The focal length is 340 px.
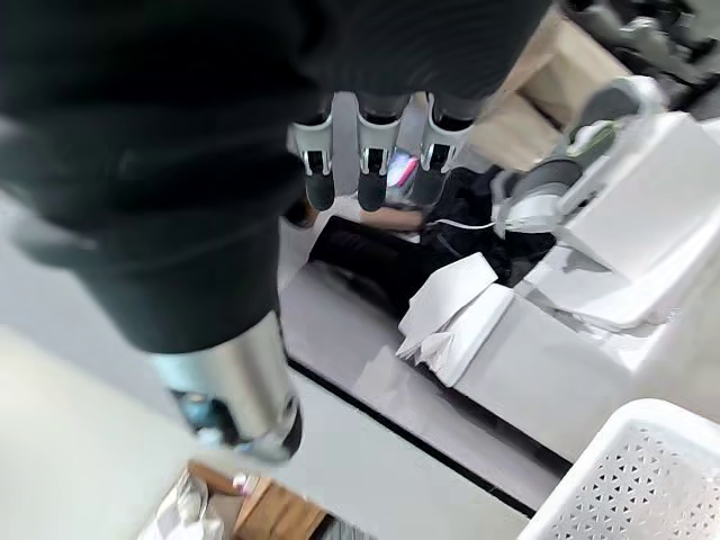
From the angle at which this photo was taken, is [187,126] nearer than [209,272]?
Yes

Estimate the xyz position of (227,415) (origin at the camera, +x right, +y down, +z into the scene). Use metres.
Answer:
(-0.035, 0.038, 0.096)

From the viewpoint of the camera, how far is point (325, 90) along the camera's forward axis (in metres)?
0.06

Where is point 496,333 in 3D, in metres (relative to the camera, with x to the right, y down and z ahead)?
(0.247, 0.085, 0.575)

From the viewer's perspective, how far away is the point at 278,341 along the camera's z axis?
9.7cm

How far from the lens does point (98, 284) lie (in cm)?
6.5

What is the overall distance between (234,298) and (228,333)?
1.1cm

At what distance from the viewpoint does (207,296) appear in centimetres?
7.1

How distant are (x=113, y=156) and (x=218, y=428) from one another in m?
0.08

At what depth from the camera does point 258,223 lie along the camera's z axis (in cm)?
6.4

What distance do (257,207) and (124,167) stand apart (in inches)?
0.79

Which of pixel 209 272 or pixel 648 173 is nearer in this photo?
pixel 209 272

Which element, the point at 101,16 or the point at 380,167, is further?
the point at 380,167

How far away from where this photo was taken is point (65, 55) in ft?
0.12

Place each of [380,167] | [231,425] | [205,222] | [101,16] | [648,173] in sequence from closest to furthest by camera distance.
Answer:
[101,16]
[205,222]
[231,425]
[380,167]
[648,173]

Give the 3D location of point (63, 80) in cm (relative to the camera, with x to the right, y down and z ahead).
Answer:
(-3.4, -2.4, 3.9)

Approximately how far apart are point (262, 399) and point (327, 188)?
0.10 meters

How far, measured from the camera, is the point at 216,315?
0.249 feet

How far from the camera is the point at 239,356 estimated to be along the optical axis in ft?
0.28

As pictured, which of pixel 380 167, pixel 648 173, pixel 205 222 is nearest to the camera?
pixel 205 222

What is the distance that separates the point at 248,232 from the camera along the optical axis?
2.55 inches
